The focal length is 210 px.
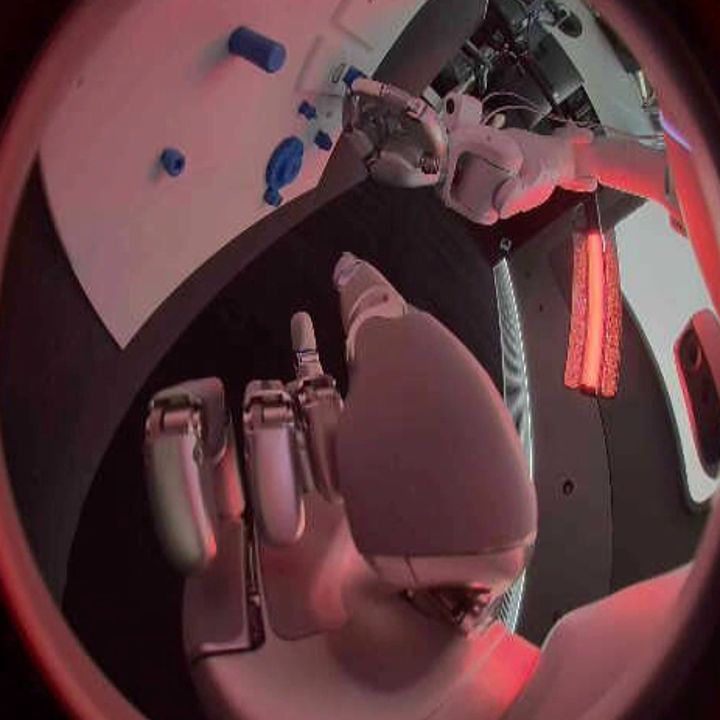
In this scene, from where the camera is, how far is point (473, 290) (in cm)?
178.1

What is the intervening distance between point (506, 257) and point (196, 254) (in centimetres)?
307.2

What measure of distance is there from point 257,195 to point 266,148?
0.194 feet

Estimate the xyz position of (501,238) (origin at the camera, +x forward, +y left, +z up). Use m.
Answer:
(2.148, -1.796, 1.236)

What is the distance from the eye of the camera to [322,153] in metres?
0.29

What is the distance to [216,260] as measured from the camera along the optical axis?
0.807 ft

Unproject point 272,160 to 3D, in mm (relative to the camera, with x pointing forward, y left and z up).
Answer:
(194, 103, 189)

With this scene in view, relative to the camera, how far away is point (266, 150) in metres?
0.18

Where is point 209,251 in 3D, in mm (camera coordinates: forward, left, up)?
(205, 184, 106)

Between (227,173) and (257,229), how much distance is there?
15.7 cm

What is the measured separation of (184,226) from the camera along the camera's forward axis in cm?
14.1

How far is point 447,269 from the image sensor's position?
1.56 meters

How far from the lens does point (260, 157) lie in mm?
178

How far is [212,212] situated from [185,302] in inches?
4.67

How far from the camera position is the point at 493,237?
7.054 feet

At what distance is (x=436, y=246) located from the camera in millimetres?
1557

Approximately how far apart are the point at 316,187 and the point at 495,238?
2679 mm

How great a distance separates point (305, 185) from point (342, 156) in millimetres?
131
